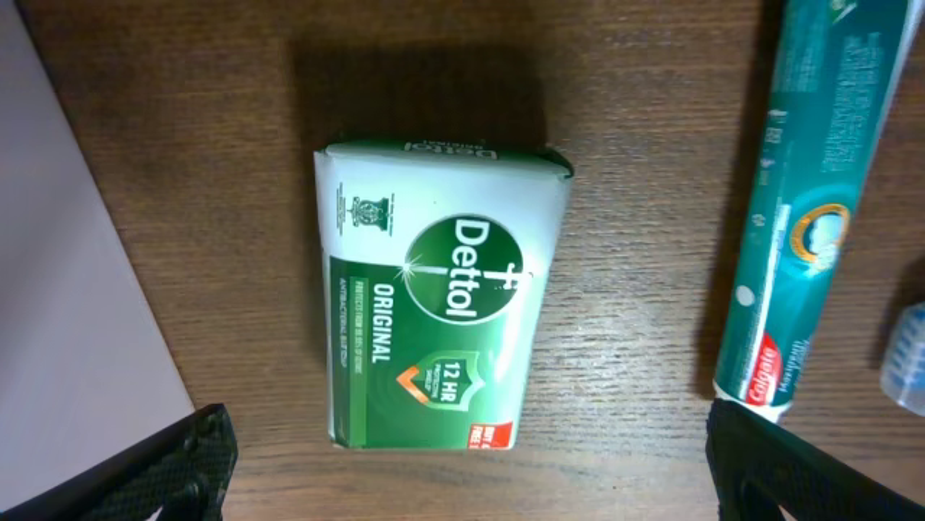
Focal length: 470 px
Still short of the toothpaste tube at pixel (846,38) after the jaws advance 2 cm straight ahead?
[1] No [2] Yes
2
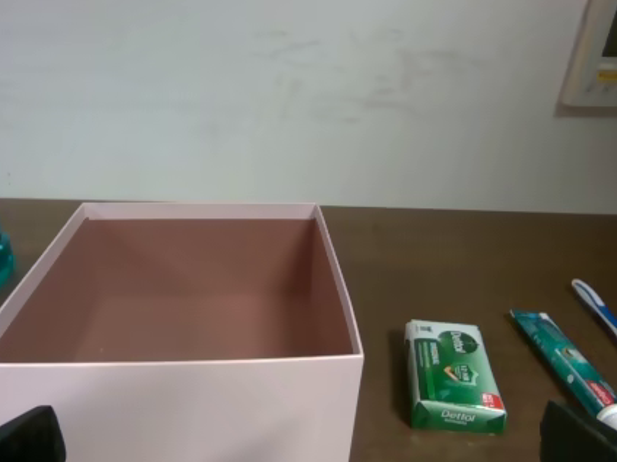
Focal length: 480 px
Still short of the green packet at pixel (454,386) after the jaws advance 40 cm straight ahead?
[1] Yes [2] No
2
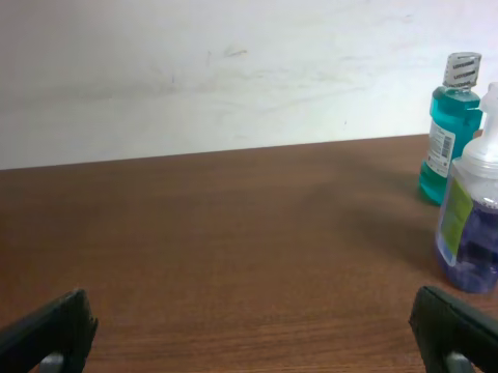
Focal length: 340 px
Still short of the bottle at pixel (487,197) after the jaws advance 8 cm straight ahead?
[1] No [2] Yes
2
